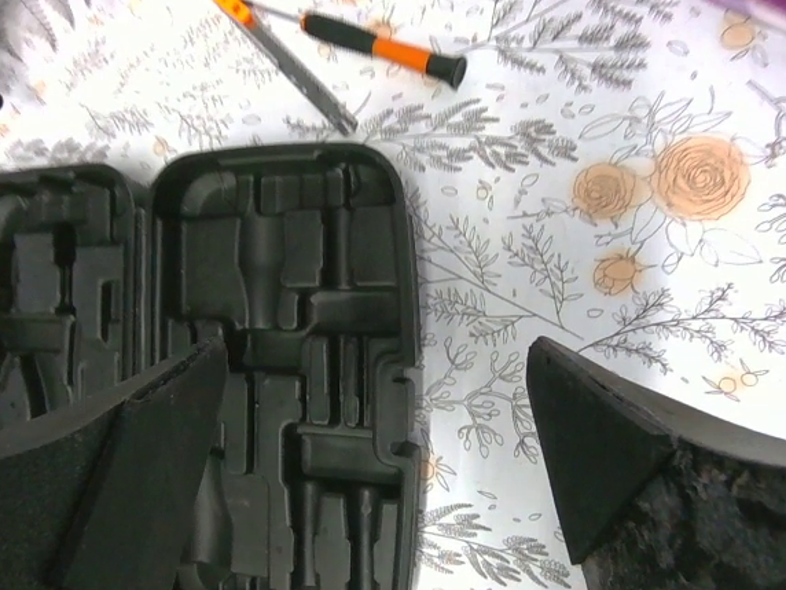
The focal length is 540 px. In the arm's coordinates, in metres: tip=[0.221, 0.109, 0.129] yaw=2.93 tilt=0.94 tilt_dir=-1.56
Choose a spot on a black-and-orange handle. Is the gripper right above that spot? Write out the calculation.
Black-and-orange handle: at (334, 30)
Spot straight below the gripper: (452, 329)
Error right in the image ~ -0.059 m
Error up in the image ~ 0.157 m
Image right, in the arm's axes = (cos(yaw), sin(yaw)) = (cos(2.93), sin(2.93)) = (-0.978, 0.210)
Image up, in the arm's axes = (-sin(yaw), cos(yaw)) = (-0.210, -0.978)
Move = error right * image right + error up * image up = -0.059 * (-0.978, 0.210) + 0.157 * (-0.210, -0.978) = (0.025, -0.166) m
New position = tip + move = (0.221, 0.109) + (0.025, -0.166) = (0.246, -0.057) m
Length of the move = sqrt(0.025**2 + (-0.166)**2) = 0.168 m
Lined up (within 0.02 m)? 0.168 >= 0.02, so no
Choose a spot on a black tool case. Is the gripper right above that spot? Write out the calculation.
Black tool case: at (84, 277)
Spot straight below the gripper: (452, 329)
Error right in the image ~ -0.205 m
Error up in the image ~ 0.029 m
Image right, in the arm's axes = (cos(yaw), sin(yaw)) = (cos(2.93), sin(2.93)) = (-0.978, 0.210)
Image up, in the arm's axes = (-sin(yaw), cos(yaw)) = (-0.210, -0.978)
Move = error right * image right + error up * image up = -0.205 * (-0.978, 0.210) + 0.029 * (-0.210, -0.978) = (0.194, -0.071) m
New position = tip + move = (0.221, 0.109) + (0.194, -0.071) = (0.415, 0.038) m
Length of the move = sqrt(0.194**2 + (-0.071)**2) = 0.207 m
Lined up (within 0.02 m)? 0.207 >= 0.02, so no
